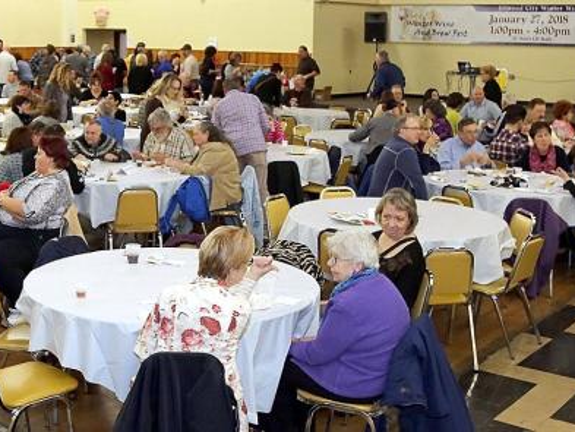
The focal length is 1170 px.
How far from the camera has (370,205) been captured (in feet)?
24.0

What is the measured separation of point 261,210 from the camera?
880 cm

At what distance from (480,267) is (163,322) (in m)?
2.85

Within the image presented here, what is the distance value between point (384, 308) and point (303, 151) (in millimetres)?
6161

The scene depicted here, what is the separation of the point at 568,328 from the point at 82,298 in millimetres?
3542

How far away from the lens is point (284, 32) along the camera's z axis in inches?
862

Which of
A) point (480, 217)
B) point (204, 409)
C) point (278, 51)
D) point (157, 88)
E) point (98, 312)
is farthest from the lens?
point (278, 51)

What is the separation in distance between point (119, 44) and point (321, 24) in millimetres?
5433

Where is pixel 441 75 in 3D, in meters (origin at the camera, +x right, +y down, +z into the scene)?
(2.90, -2.67, 22.57)

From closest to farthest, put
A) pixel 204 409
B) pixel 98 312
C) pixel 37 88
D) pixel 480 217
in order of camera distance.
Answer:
pixel 204 409 → pixel 98 312 → pixel 480 217 → pixel 37 88

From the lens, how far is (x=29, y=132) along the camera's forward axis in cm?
802

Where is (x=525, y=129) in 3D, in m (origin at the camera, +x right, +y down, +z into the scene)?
(2.10, -0.77, 10.60)

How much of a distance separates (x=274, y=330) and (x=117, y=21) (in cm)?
2053

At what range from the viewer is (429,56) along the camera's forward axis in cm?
2265

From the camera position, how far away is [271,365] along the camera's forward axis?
4485mm

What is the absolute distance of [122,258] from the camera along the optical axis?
538cm

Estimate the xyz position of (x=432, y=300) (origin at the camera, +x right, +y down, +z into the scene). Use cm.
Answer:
(72, 42, 593)

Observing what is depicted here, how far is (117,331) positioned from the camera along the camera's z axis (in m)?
4.36

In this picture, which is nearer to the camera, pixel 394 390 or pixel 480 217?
pixel 394 390

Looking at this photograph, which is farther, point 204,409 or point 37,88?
point 37,88

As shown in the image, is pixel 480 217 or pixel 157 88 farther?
pixel 157 88

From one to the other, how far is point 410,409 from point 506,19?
717 inches

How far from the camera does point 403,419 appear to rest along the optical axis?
4198 mm
